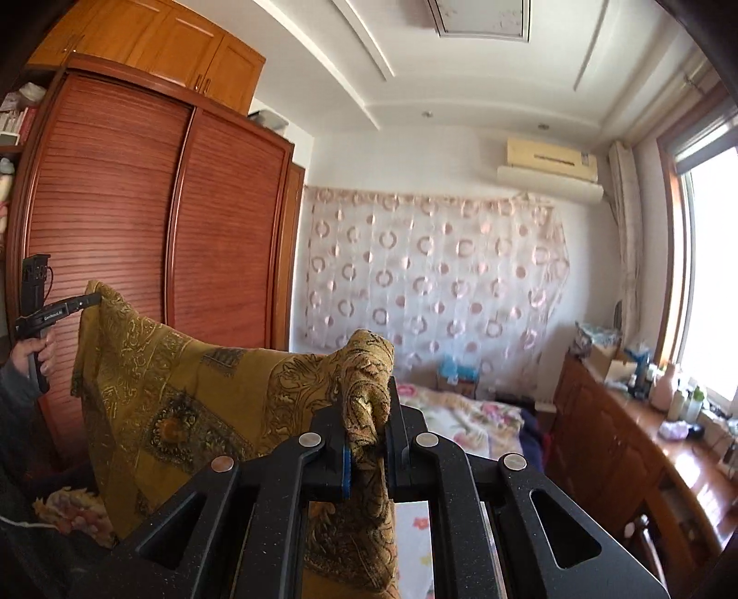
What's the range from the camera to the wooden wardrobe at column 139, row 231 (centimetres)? 75.8cm
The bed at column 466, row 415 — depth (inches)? 51.7in
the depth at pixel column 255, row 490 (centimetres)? 6.1cm
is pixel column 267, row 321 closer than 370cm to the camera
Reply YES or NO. YES
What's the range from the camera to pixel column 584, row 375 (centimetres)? 136.6cm
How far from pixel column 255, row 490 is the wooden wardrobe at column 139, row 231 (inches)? 44.2in
